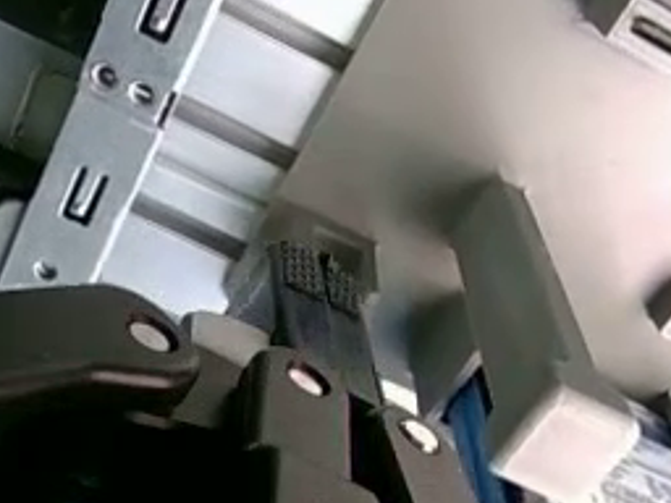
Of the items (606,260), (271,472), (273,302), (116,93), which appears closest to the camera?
(271,472)

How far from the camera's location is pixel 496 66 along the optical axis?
1.169 ft

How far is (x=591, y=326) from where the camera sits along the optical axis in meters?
0.397

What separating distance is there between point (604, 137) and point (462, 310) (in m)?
0.076

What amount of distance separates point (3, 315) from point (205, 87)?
0.875ft

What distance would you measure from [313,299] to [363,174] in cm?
22.1

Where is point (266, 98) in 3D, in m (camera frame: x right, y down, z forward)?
(-0.024, -0.052, 0.364)

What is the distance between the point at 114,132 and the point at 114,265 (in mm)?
210

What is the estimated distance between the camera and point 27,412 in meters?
0.098

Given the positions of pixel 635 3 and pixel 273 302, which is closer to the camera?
pixel 273 302

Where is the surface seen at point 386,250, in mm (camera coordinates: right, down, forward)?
(18, 0, 383)

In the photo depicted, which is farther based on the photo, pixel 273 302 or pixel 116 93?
pixel 116 93

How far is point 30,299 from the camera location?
108 mm

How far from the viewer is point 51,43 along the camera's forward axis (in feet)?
0.639

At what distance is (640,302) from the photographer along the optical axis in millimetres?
393

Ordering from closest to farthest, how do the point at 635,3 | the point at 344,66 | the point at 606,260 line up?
the point at 635,3 < the point at 344,66 < the point at 606,260

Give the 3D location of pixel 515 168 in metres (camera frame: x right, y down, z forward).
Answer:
(0.061, -0.027, 0.371)

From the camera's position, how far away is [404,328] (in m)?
0.397

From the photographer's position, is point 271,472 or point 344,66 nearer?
point 271,472

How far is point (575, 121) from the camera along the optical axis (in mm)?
364

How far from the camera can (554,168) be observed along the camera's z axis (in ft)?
1.217

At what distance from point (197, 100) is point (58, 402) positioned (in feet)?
0.891

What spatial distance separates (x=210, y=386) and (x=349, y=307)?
1.50 inches
